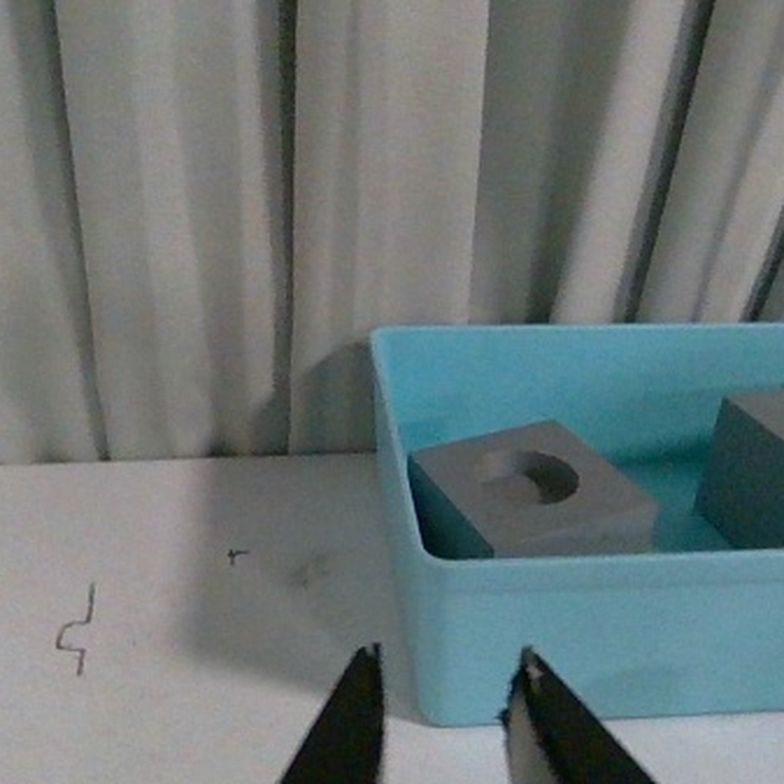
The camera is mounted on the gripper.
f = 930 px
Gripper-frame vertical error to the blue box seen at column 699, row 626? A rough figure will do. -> 19cm down
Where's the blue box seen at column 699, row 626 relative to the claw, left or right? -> right
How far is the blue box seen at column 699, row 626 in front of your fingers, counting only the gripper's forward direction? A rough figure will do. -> 23cm
